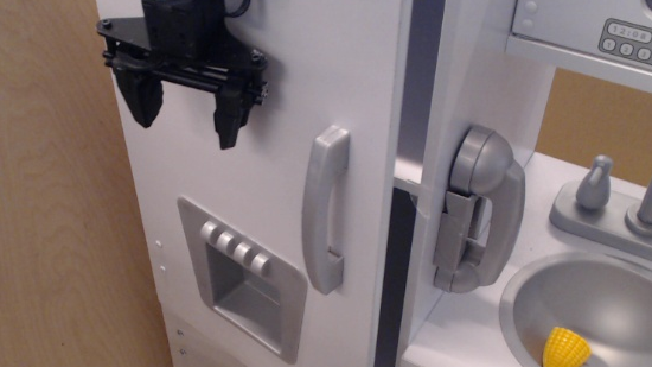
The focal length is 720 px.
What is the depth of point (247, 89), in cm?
41.8
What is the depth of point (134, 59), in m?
0.430
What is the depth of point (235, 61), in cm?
40.5
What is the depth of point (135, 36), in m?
0.415
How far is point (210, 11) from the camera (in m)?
0.404
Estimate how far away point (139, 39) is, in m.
0.414
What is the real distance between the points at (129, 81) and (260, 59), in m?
0.083
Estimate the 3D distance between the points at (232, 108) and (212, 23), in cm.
4.9
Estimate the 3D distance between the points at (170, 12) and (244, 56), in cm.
4.9
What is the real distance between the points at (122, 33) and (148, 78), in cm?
4.0
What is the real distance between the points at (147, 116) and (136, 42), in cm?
5.9
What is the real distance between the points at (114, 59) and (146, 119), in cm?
4.6
